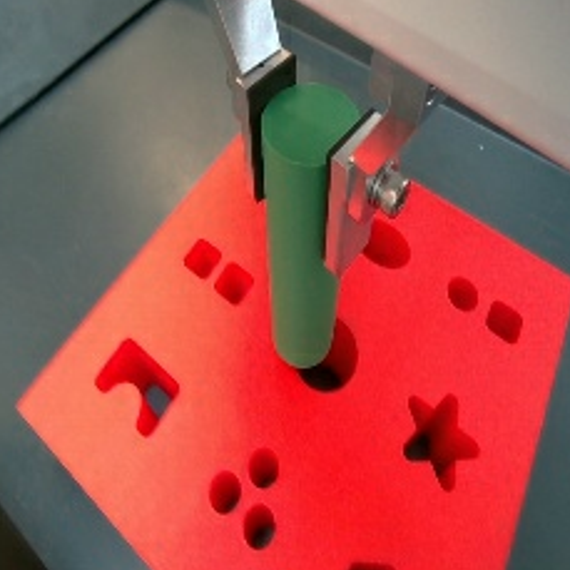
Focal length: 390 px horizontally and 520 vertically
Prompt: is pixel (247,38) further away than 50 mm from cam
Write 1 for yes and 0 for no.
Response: 1

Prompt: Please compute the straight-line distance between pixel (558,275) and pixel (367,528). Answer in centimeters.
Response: About 16.5 cm, straight-line.

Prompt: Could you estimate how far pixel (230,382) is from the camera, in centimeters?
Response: Estimated at 20.5 cm.

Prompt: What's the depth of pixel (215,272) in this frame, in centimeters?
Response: The camera is 23.4 cm from pixel (215,272).

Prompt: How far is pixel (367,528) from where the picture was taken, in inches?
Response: It's 6.9 in away.

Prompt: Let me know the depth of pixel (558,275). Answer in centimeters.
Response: Its depth is about 23.2 cm.

